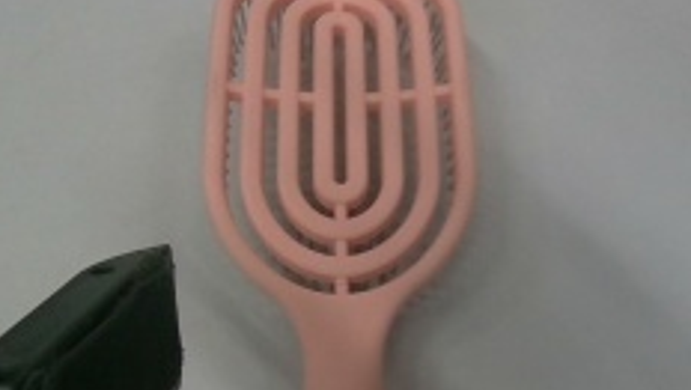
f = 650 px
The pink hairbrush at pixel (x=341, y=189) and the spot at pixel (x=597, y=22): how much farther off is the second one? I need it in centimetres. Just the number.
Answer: 6.0
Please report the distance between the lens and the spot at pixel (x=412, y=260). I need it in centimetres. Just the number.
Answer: 17.1
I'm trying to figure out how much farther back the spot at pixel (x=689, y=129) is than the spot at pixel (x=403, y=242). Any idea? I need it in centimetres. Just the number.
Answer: 4.7
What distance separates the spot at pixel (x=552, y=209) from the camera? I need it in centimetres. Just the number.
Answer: 20.3
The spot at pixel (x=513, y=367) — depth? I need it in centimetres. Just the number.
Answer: 18.3
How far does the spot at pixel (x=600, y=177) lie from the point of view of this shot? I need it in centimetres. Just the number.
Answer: 20.8
